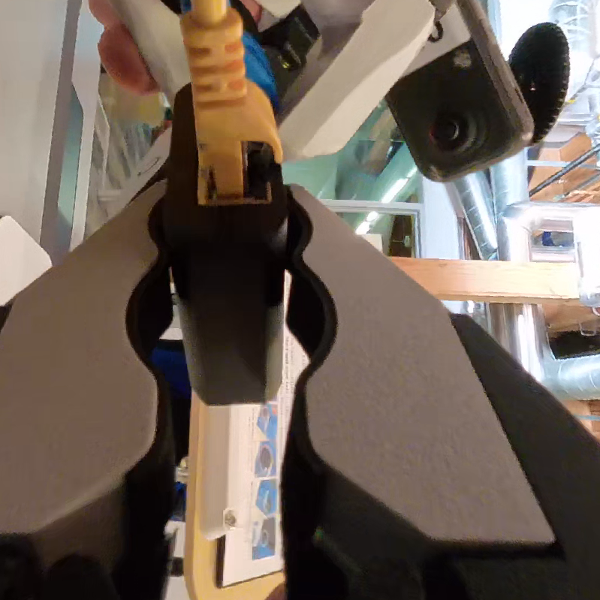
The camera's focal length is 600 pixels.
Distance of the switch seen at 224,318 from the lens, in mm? about 109 mm
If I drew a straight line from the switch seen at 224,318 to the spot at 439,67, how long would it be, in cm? about 16.6 cm
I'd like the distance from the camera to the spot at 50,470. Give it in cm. about 6.8 cm
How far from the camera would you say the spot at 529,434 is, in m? about 0.080 m
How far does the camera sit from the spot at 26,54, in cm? about 45.3 cm
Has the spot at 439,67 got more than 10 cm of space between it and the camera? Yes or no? yes
